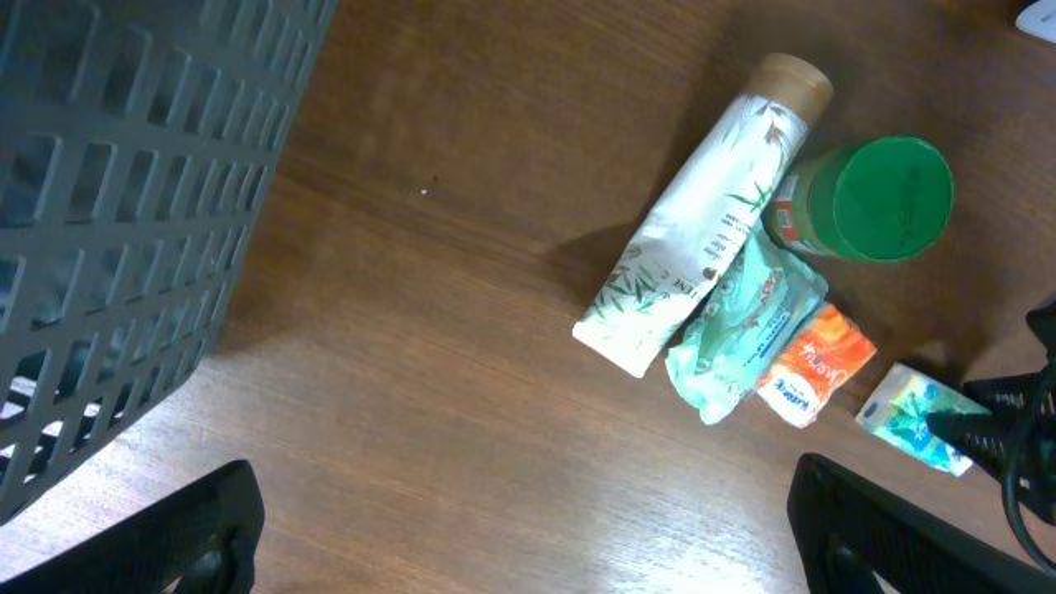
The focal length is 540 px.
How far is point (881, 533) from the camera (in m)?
0.07
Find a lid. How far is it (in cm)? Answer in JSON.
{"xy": [893, 192], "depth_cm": 27.9}
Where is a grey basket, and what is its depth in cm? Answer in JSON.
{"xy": [152, 84], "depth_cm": 17.1}
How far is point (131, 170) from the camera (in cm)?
18.4
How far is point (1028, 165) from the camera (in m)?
0.36
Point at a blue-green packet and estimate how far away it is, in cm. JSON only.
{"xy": [768, 296], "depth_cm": 32.9}
